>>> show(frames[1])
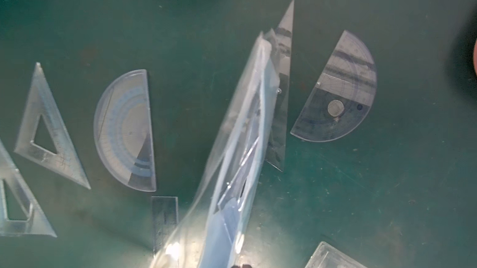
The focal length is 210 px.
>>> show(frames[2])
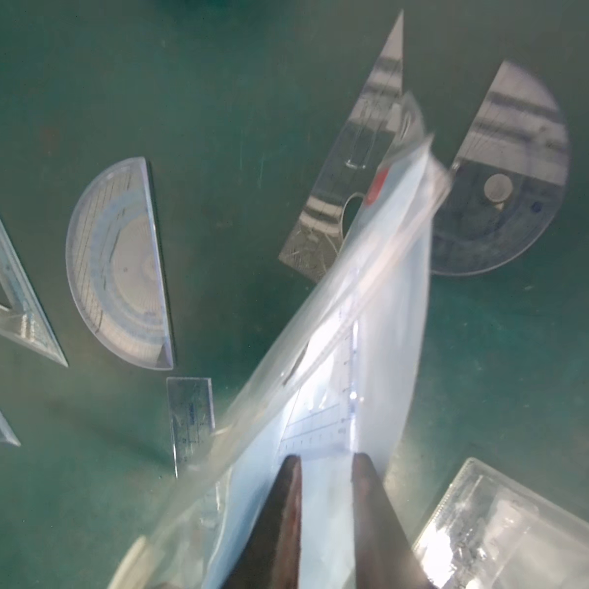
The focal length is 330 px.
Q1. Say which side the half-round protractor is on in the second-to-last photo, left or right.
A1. right

